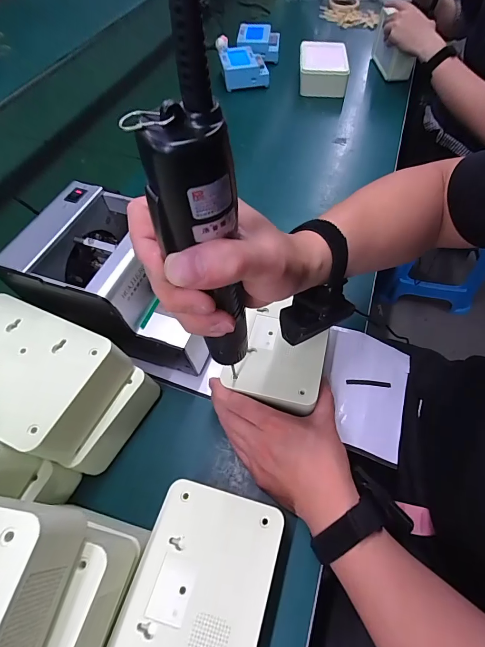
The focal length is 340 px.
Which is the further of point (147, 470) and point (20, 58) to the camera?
point (20, 58)

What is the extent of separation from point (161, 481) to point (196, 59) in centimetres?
38.5

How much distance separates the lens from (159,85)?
0.827 m

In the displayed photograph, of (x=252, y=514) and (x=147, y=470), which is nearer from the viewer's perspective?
(x=252, y=514)

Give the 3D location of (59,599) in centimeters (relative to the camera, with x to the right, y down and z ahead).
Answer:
(-10.5, 16.4, 23.5)

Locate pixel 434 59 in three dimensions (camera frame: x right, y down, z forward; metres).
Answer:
(0.383, -0.521, 0.582)

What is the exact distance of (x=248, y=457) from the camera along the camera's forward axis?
0.346 meters

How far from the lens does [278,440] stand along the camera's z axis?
12.55 inches

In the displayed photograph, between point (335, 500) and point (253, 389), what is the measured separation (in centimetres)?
12.2

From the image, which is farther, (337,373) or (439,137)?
(439,137)

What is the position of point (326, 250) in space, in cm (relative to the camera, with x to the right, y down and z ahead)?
(6.7, -5.6, 24.7)

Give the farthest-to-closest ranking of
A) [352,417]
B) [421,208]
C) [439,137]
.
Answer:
[439,137] → [352,417] → [421,208]

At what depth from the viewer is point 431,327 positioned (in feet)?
3.931

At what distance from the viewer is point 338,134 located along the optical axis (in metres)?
0.627

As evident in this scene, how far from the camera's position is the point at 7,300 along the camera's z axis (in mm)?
357

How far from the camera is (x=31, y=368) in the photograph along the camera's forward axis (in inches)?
12.68

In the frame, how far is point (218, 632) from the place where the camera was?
0.266 metres

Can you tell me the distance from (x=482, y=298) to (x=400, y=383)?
0.999 meters

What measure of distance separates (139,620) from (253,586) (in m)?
0.084

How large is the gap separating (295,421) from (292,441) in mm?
21

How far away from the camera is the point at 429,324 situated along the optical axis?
1197 mm

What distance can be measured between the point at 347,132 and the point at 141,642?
2.496 feet

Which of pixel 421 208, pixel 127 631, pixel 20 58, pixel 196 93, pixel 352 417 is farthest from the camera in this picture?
pixel 20 58
